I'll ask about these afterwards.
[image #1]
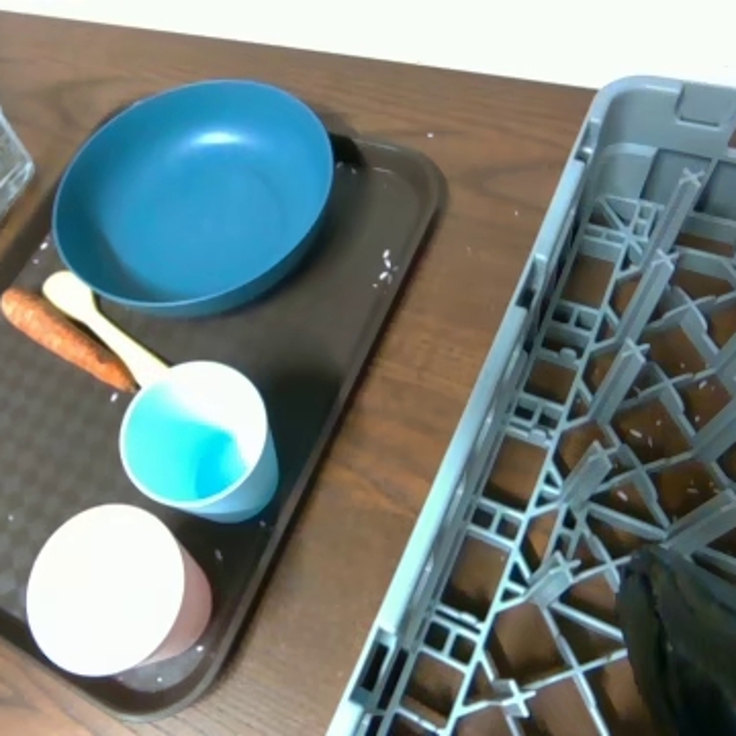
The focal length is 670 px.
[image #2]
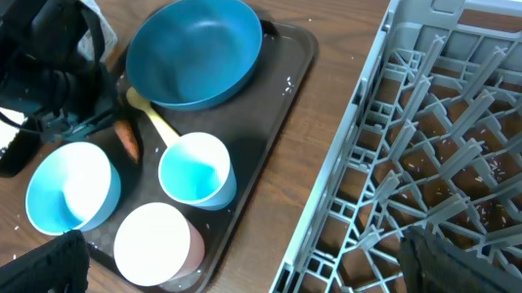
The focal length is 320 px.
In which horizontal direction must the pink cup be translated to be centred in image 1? right
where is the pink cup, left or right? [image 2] left
